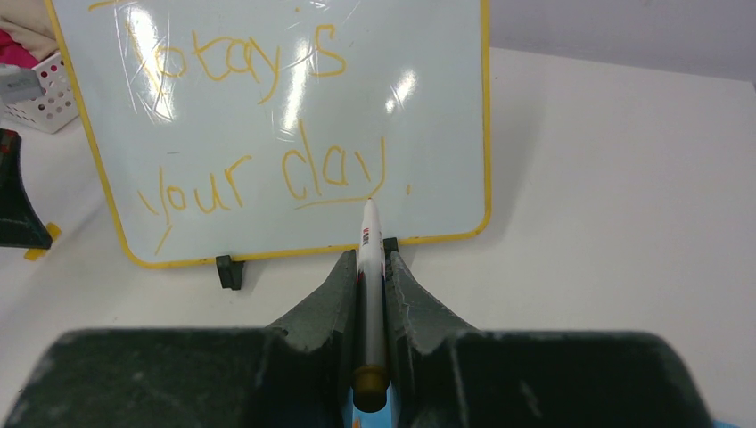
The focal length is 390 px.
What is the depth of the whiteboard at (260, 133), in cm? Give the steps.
Real span ≈ 34.8 cm
Endpoints: (87, 133), (488, 133)
Apparent span = 488 − 87 = 401 px
Depth = focal length × real span / apparent span = 390 × 34.8 / 401 = 33.8 cm
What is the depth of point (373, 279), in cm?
13.0
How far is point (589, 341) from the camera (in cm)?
3.4
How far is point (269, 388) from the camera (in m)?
0.037
